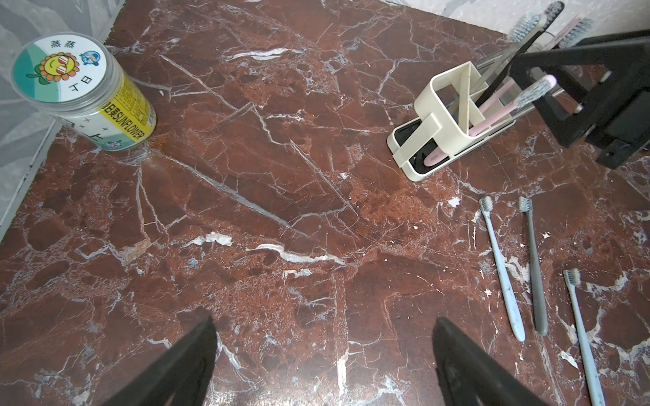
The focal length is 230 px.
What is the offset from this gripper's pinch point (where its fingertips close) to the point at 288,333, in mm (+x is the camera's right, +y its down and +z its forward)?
(-40, 94, 170)

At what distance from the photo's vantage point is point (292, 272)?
28.4cm

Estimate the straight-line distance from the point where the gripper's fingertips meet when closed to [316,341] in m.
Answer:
0.201

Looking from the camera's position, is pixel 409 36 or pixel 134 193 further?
pixel 409 36

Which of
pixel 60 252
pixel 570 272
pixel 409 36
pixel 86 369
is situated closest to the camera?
pixel 86 369

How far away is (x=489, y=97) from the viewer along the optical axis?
260 millimetres

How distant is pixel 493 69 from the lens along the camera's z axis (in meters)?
0.255

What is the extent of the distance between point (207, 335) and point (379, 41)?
0.479 metres

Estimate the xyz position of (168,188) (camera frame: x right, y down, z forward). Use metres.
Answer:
(-0.197, -0.016, 0.289)

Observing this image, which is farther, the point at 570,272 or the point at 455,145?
the point at 570,272

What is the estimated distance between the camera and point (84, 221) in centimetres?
26.4

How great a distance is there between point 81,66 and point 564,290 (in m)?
0.653

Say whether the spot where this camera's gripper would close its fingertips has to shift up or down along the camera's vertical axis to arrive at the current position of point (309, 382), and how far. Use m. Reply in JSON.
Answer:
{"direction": "down", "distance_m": 0.140}

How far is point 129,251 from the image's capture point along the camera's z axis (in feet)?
0.864

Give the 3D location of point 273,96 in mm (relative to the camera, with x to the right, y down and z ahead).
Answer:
(-76, -150, 348)

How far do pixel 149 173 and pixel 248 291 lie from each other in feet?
0.621

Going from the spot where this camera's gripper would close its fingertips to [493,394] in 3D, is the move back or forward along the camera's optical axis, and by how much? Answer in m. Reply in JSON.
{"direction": "back", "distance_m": 0.035}

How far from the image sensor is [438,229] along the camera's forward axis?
1.082 feet

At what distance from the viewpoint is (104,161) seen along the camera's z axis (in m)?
0.285

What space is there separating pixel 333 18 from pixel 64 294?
527 mm

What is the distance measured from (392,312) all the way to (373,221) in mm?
112

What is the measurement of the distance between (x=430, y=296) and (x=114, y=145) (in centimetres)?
43.9

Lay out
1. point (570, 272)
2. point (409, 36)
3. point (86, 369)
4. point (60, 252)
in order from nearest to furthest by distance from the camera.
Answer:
point (86, 369)
point (60, 252)
point (570, 272)
point (409, 36)

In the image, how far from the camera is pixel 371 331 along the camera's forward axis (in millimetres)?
279

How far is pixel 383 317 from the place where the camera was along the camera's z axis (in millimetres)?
285

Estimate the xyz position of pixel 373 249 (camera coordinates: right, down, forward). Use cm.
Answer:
(6.7, 6.1, 30.7)
